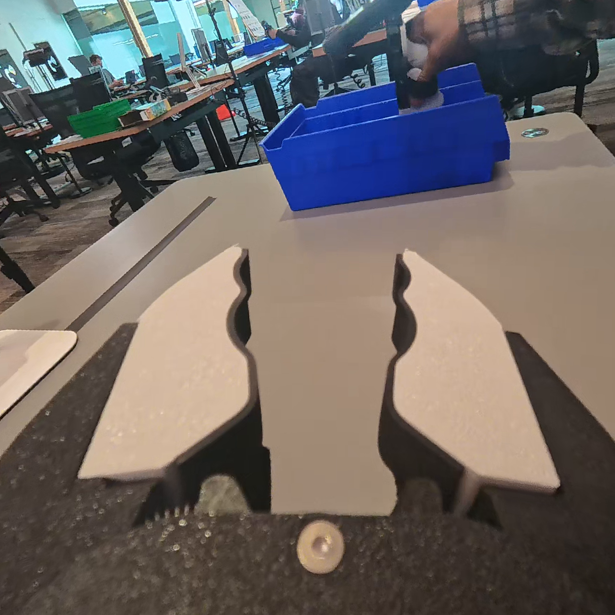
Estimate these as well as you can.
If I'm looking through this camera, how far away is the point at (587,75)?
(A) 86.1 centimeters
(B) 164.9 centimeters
B
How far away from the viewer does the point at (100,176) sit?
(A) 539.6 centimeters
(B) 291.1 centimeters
B
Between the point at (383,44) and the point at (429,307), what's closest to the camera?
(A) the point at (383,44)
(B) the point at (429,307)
B
